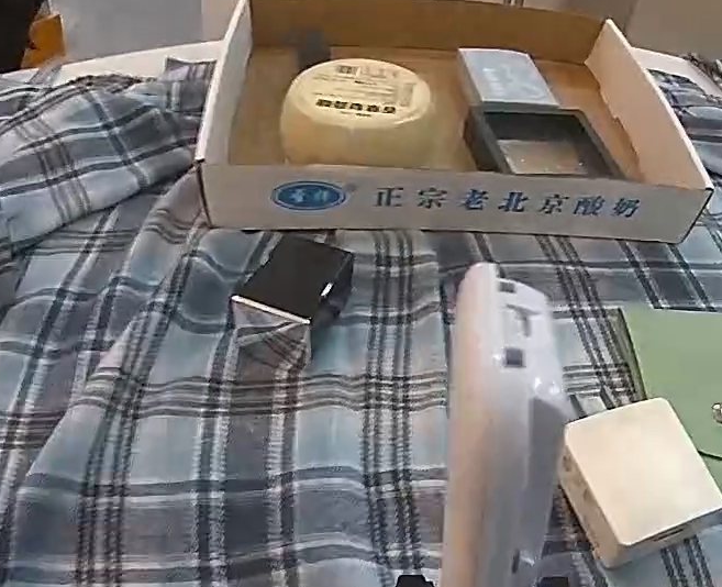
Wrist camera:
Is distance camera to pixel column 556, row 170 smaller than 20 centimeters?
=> No.
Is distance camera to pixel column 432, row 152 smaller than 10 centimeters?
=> No.
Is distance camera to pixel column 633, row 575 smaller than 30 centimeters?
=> Yes.
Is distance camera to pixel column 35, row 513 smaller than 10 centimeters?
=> No.
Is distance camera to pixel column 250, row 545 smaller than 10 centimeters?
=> No.
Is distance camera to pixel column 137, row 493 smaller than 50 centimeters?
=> Yes.
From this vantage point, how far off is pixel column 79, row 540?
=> About 20.2 centimeters.
